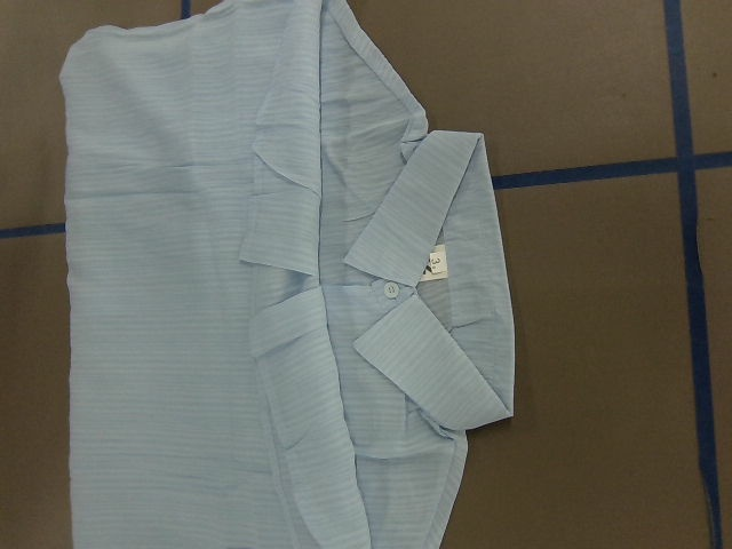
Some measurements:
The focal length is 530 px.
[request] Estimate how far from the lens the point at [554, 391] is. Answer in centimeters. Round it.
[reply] Around 36 cm.
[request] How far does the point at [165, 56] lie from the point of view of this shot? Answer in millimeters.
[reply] Around 492 mm.
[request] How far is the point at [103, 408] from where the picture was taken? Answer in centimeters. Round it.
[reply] Around 47 cm.
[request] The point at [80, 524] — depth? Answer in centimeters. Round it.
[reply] Around 45 cm.
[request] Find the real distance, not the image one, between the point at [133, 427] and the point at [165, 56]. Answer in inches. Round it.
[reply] Around 13 in.
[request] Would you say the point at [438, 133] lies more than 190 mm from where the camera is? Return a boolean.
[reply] True
